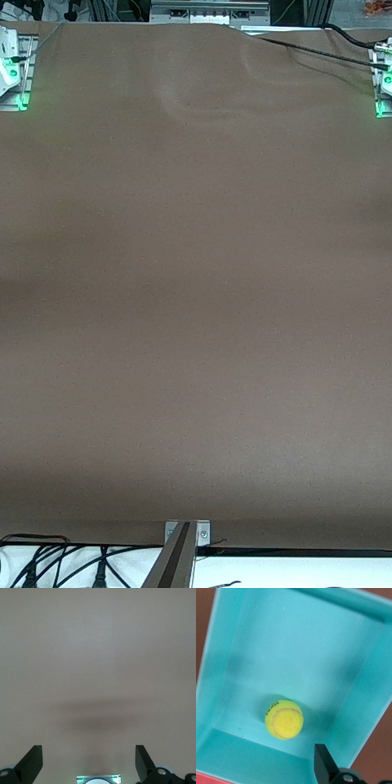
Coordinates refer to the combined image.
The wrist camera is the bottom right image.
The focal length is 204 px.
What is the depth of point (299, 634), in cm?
32.0
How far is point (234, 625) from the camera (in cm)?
31.7
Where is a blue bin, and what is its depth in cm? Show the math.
Pixel: (213, 652)
Opposite edges: (201, 667), (375, 727)
Size in the image = sqrt((375 - 201)^2 + (727 - 667)^2) = 184 px
Actual size: about 23.8 cm
Distance from the camera = focal length * actual size / size in the image = 204 * 23.8 / 184 = 26.4 cm
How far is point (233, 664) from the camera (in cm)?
35.0
